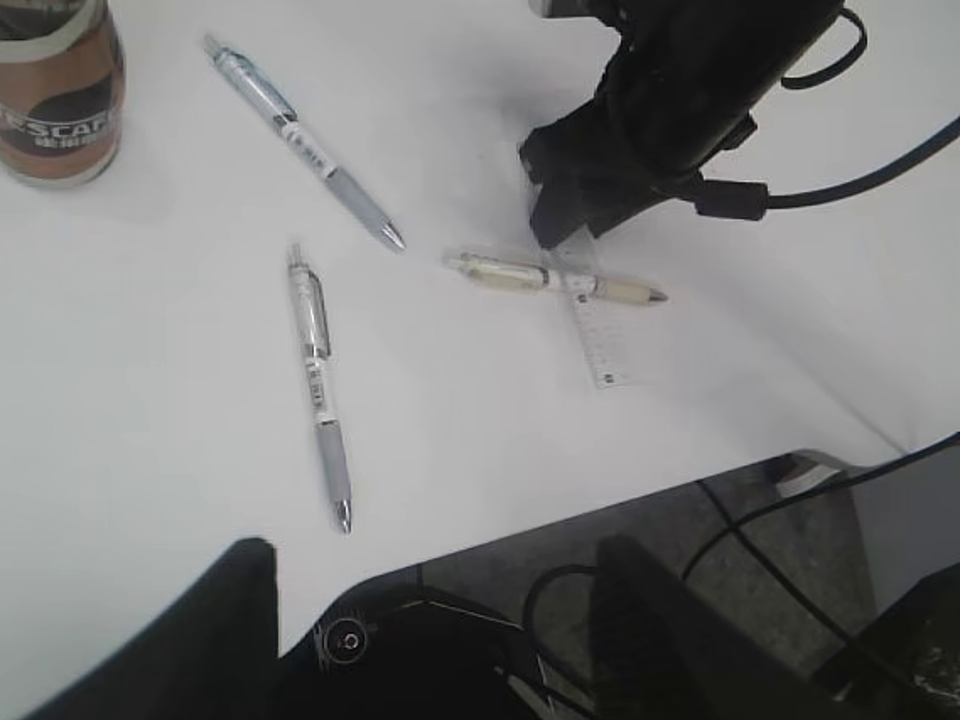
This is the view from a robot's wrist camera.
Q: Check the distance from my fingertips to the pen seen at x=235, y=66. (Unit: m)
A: 0.38 m
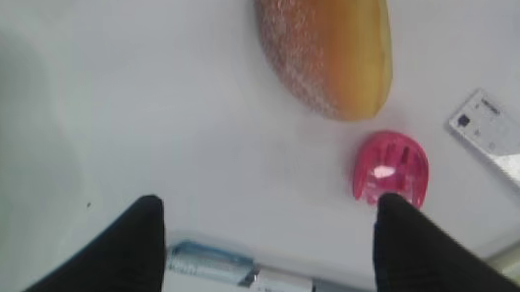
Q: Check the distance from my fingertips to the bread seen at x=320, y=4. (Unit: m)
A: 0.12 m
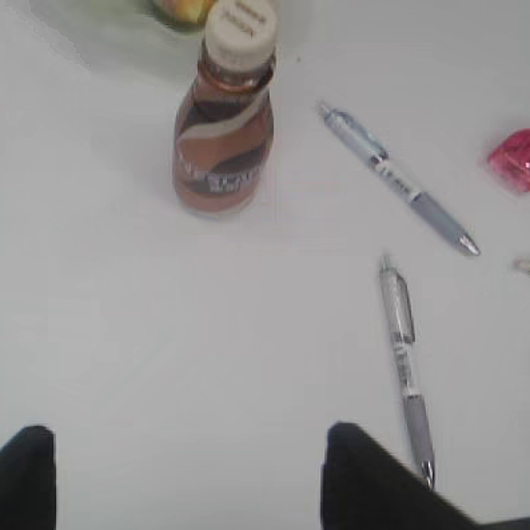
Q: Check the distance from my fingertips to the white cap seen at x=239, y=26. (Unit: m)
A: 0.23 m
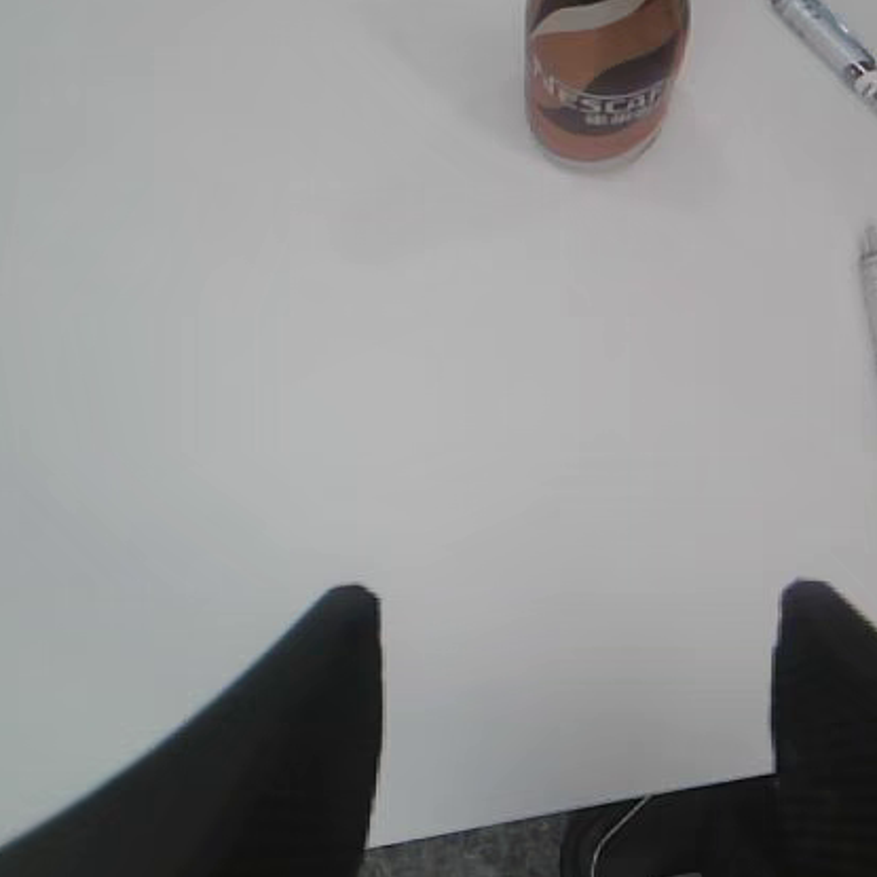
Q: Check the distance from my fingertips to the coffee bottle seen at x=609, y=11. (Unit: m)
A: 0.25 m
